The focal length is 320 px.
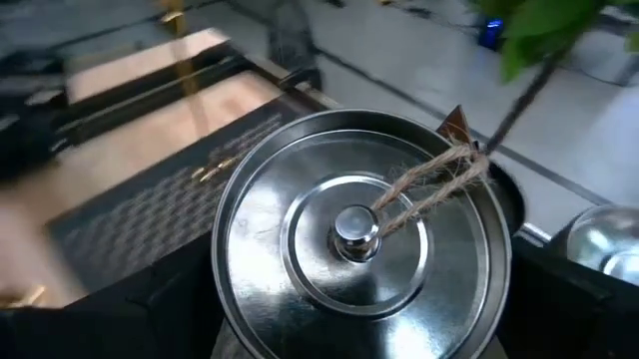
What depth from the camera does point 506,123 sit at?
0.241m

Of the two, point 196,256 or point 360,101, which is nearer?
point 196,256

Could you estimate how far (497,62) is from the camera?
8.033 ft

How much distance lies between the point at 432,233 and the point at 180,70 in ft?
1.963

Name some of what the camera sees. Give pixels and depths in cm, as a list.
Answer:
- shiny silver lidded holder [355,234]: 8.0 cm

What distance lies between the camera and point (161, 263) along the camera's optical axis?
0.074 metres

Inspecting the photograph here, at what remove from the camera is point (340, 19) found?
2.822 metres

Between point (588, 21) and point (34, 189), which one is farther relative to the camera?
point (34, 189)

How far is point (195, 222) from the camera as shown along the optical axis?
0.225 metres

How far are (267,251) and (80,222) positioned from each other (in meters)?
0.205

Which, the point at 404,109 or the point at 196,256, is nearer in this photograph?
the point at 196,256

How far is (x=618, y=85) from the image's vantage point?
233.4cm

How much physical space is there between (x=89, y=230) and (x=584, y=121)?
258.6 centimetres

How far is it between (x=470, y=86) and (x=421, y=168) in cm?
243.1

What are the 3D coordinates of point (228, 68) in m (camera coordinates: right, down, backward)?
(-0.175, -0.203, -0.578)

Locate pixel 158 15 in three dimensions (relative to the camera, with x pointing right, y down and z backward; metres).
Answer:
(-1.400, -1.387, -2.677)

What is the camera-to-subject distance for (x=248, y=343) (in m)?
0.071

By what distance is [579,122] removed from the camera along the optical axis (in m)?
2.017
